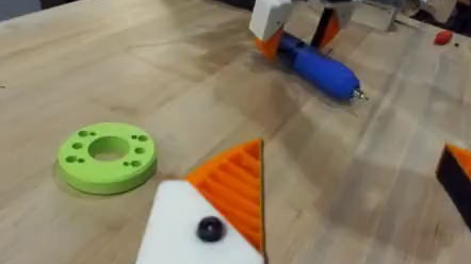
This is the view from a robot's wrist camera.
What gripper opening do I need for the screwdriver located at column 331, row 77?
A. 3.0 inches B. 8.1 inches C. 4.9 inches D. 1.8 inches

D

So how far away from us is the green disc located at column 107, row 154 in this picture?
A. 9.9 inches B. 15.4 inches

B

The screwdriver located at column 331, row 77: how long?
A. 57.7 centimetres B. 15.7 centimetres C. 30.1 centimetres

B

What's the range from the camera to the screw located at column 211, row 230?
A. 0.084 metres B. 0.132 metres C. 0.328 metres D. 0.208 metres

B

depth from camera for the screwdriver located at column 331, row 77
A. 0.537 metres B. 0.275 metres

A

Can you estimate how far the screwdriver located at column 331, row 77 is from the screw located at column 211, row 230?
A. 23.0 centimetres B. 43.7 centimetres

B

